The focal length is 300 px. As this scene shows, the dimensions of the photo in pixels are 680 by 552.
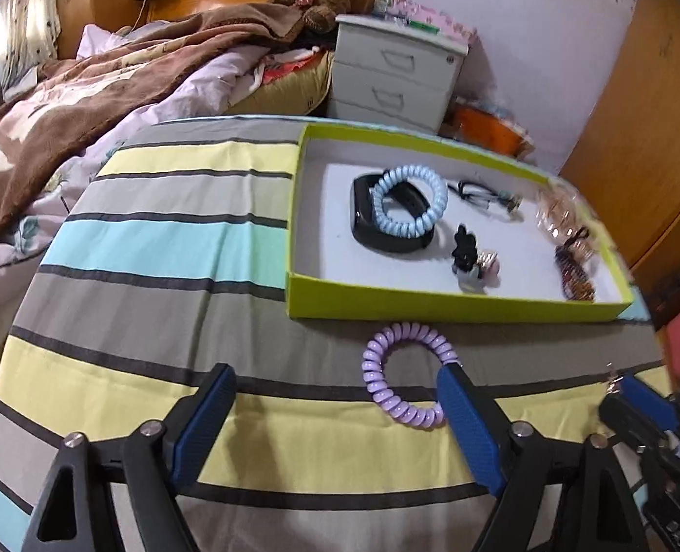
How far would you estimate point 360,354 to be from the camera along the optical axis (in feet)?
0.47

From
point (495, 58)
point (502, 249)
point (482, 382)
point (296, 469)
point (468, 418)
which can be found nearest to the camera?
point (468, 418)

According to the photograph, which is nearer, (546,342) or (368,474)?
(368,474)

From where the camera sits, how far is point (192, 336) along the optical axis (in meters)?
0.13

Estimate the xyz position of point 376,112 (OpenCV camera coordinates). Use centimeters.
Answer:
(12.1, -54.2, 88.0)

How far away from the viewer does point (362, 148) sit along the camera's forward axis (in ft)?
0.75

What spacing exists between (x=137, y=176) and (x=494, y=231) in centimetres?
29.8

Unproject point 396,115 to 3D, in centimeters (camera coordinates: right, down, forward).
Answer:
(18.6, -52.4, 86.6)

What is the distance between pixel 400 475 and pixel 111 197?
0.27 m

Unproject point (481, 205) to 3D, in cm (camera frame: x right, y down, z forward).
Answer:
(12.2, -6.2, 23.4)

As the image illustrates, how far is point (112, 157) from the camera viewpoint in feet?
0.71

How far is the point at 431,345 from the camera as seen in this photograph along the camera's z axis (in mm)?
147

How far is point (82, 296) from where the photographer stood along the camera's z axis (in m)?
0.13

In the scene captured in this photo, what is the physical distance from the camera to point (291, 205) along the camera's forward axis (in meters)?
0.15

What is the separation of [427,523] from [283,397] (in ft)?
0.30

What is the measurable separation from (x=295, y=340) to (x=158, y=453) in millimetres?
88

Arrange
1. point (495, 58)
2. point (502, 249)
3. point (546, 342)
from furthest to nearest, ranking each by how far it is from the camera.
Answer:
point (495, 58) → point (502, 249) → point (546, 342)

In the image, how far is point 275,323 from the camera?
145mm

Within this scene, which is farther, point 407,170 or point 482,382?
point 407,170

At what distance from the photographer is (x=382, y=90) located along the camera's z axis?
81.6cm

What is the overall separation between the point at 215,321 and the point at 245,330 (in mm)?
17

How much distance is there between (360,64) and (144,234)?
895 millimetres
